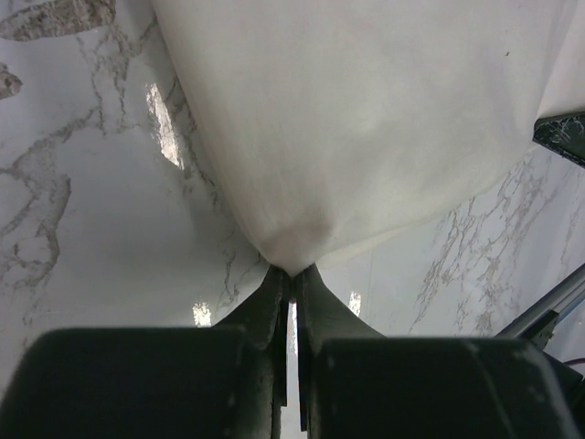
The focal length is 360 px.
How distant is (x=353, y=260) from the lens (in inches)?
7.21

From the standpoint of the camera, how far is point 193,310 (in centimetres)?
13.7

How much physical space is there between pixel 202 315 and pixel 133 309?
2.7 centimetres

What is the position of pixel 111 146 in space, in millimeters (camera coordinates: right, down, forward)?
(-52, -21, 99)

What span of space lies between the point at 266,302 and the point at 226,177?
47 millimetres

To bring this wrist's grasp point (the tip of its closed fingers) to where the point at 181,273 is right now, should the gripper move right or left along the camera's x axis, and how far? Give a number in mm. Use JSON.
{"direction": "left", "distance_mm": 40}

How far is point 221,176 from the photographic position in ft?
0.395

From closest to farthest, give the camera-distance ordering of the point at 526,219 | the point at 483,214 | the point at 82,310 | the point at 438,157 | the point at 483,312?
1. the point at 82,310
2. the point at 438,157
3. the point at 483,214
4. the point at 526,219
5. the point at 483,312

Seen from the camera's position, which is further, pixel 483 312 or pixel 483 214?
pixel 483 312

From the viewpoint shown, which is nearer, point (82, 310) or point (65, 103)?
point (65, 103)

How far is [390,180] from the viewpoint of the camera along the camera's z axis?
0.545ft

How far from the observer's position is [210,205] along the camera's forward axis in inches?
4.88

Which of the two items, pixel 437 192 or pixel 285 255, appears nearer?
pixel 285 255

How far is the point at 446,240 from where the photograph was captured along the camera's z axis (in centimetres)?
23.5

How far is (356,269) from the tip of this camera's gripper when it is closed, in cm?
5.1

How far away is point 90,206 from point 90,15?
0.161 ft

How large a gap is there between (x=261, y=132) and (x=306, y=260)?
49 millimetres

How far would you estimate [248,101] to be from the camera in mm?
114

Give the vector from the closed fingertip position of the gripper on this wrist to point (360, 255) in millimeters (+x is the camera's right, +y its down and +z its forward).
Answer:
(34, -1, 36)

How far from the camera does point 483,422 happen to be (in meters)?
0.029

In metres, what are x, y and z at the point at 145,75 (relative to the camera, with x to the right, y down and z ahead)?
(-0.041, -0.040, 0.097)

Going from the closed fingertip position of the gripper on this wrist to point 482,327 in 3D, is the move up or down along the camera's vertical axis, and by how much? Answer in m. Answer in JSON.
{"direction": "down", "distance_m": 0.086}

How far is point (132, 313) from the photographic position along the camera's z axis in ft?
0.400

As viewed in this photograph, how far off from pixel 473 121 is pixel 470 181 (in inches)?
1.37

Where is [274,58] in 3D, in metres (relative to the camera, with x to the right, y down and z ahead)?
(-0.007, -0.052, 0.115)

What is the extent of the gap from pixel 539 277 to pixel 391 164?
339mm

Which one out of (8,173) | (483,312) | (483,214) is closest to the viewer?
(8,173)
